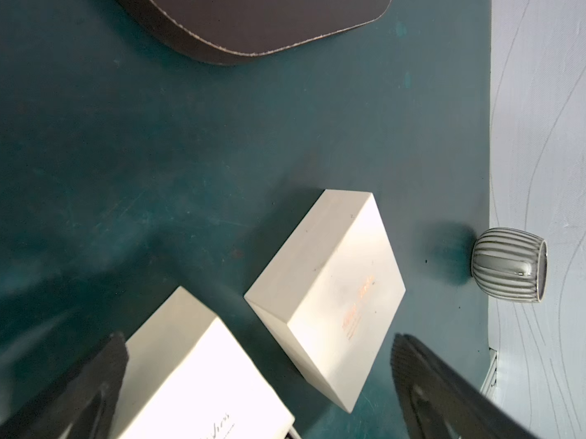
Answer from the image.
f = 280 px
The gap between the jaw tips and the white box seen at column 326, row 294 is about 6.0 centimeters.
